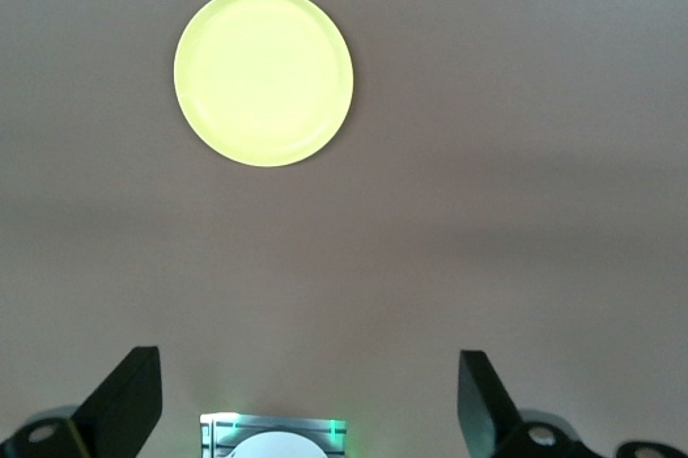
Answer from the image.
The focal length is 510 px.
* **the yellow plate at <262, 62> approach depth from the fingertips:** 38.6 centimetres
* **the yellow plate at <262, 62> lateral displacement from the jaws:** left 7.6 centimetres
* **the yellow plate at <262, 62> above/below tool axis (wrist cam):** up 13.8 centimetres
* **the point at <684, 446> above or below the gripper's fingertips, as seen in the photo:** below
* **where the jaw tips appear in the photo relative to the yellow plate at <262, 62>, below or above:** below
